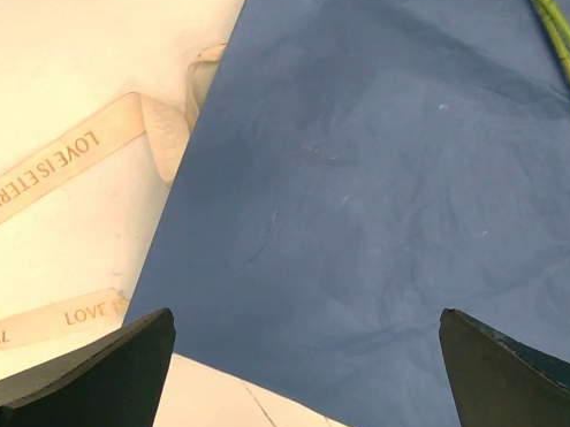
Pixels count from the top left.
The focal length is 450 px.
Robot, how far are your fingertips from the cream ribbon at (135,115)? It measures 0.209 metres.
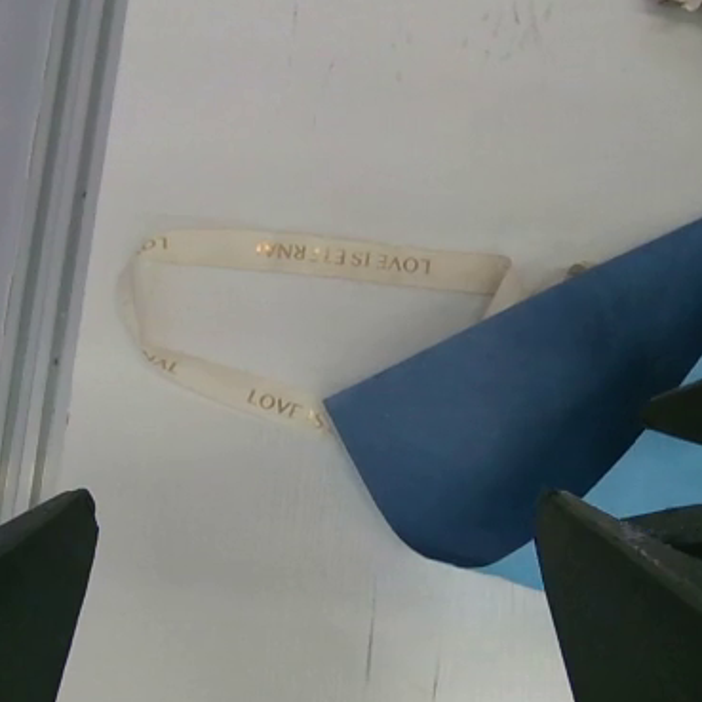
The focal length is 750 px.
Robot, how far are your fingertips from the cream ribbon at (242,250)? It measures 0.357 metres.
